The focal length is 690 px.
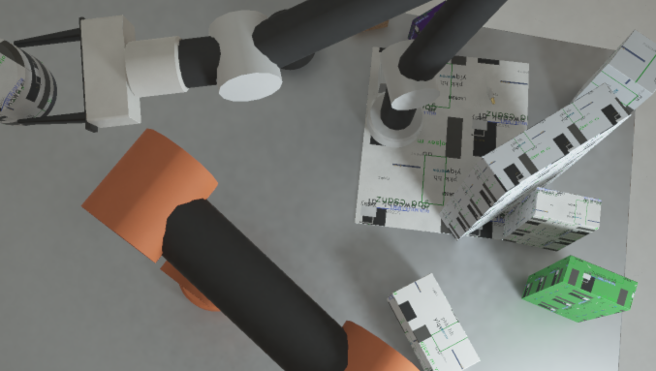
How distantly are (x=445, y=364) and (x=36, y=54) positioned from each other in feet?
2.839

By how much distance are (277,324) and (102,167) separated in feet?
2.058

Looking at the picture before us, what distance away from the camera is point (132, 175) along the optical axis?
0.631m

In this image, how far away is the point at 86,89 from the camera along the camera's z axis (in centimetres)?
76.5

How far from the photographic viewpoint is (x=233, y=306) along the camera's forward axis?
64.9cm

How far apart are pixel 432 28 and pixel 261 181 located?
0.415 metres

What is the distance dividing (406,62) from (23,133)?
0.668 meters

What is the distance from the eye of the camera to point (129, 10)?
1.237 m

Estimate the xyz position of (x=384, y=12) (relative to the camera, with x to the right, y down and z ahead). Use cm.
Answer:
(5.9, -18.3, 72.7)

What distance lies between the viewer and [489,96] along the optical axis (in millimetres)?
1198

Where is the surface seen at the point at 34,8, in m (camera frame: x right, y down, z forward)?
(-0.533, -0.322, 1.233)

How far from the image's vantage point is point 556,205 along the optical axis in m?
0.977

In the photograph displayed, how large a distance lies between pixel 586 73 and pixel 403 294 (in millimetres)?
531

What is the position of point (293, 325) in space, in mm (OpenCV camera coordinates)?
(-33, 131, 649)

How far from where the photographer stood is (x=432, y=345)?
39.91 inches

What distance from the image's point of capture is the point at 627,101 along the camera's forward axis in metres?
1.049

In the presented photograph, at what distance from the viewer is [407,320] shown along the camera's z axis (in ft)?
3.356

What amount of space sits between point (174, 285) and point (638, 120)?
149.9 cm
